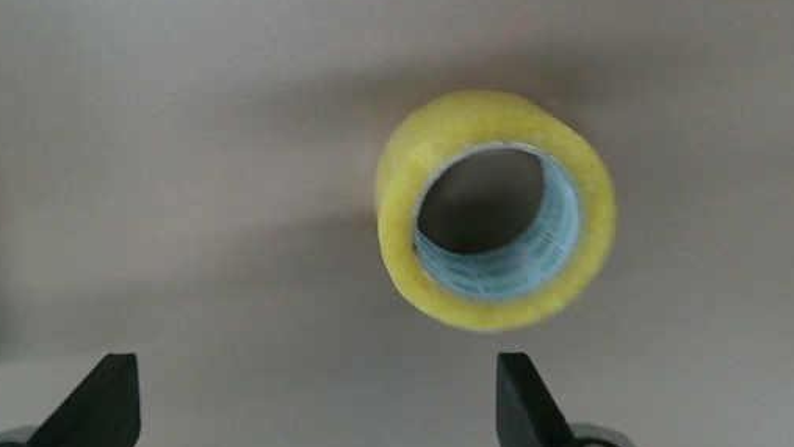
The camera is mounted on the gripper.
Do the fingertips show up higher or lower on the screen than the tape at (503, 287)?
The fingertips are lower in the photo.

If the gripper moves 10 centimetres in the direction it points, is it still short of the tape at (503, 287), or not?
Yes.

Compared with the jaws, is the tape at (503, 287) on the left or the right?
Should be right.

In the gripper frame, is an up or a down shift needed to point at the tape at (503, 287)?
Go down.

